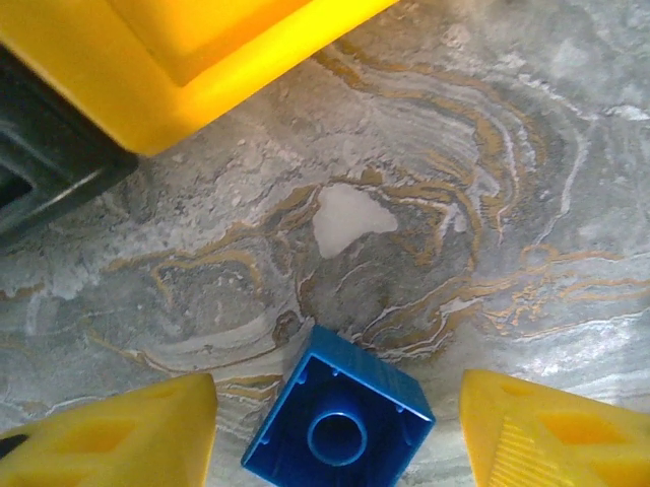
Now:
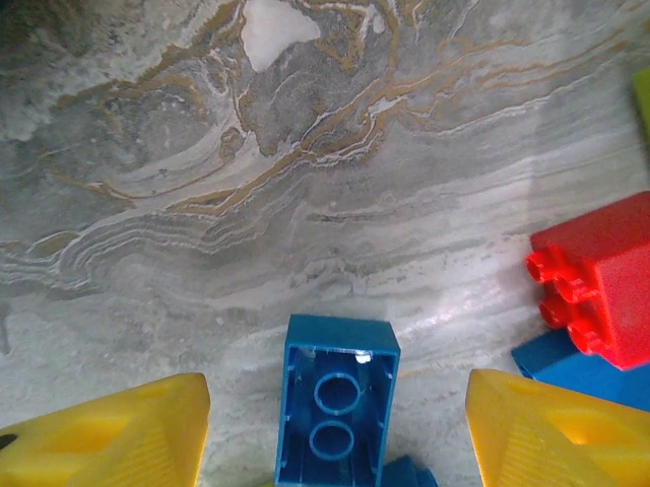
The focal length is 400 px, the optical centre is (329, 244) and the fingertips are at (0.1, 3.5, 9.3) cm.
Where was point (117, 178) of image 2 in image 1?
[158, 348]
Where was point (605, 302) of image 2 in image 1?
out of view
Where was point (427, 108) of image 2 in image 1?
[504, 312]
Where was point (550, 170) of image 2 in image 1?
[638, 392]
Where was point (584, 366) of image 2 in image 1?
out of view
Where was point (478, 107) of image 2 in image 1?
[561, 316]
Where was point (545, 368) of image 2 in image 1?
out of view
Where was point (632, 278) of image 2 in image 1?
out of view
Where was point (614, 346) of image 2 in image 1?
out of view
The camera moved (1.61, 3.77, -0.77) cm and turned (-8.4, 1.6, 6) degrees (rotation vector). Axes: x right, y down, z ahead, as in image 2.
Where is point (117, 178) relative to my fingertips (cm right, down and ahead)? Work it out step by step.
Match in image 1: (158, 348)
Lens distortion: small
Without the rotation = (158, 348) rotated by (8.4, -1.6, -6) degrees = (159, 306)
Shift in y = 306 - 178 = 128 px
Pixels from centre = 306 - 244 = 62 px
Depth = (focal length · move down - pixels from centre · move ahead) / shift = (400 · 3.77 - 62 · (-0.77)) / 128 = (1508 - (-47.74)) / 128 = 1555.74 / 128 = 12.2 cm
Right of the camera = (x - centre x) · depth / focal length = (117 - 329) · 12.2 / 400 = -6.5 cm
Down from the camera = (y - centre y) · depth / focal length = (178 - 244) · 12.2 / 400 = -2.0 cm
Offset = (right, down, depth) - fingertips = (-6.5, -2.0, 12.2) - (0.1, 3.5, 9.3) = (-6.6, -5.5, 2.9) cm
Would the fingertips close on that exact spot? no
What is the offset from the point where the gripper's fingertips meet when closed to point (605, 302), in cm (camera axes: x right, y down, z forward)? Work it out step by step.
Match in image 1: out of view, so can't triangulate
Depth by eye ≈ 9.7 cm
Right of the camera = (x - centre x) · depth / focal length = (605 - 329) · 9.7 / 400 = 6.7 cm
Down from the camera = (y - centre y) · depth / focal length = (302 - 244) · 9.7 / 400 = 1.4 cm
Offset = (right, down, depth) - fingertips = (6.7, 1.4, 9.7) - (0.1, 3.5, 9.3) = (6.6, -2.1, 0.4) cm
Would the fingertips close on that exact spot? no
